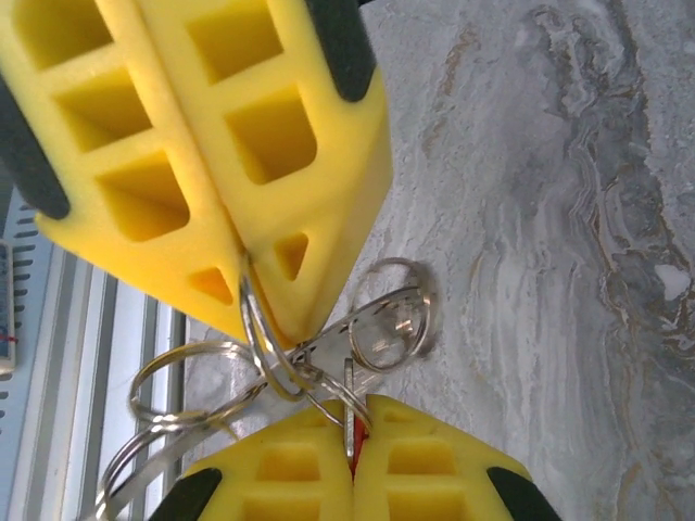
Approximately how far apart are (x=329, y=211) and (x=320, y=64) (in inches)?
0.72

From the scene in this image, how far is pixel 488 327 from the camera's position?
245mm

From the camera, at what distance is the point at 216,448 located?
0.773 feet

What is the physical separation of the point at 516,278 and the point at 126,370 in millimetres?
242

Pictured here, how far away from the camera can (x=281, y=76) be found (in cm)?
5.2

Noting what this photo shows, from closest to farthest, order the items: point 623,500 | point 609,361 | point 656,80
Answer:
point 623,500 < point 609,361 < point 656,80

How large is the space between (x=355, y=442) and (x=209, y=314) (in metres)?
0.033

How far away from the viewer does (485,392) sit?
23.3 centimetres

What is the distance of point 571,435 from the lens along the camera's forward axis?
0.725 ft

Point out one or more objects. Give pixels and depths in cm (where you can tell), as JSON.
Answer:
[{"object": "red-headed key", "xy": [349, 420], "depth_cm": 7.9}, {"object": "keyring", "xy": [258, 331]}]

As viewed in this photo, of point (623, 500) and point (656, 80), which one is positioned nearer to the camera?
point (623, 500)

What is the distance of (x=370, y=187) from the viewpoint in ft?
0.201

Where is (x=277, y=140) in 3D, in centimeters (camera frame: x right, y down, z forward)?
(-1.0, -1.7, 6.0)

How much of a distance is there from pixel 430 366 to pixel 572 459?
0.085 meters

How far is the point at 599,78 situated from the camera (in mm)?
296

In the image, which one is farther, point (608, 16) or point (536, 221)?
point (608, 16)

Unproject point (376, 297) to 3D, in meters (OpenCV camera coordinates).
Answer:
(0.016, 0.022, 0.256)

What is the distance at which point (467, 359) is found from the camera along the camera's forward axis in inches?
9.43
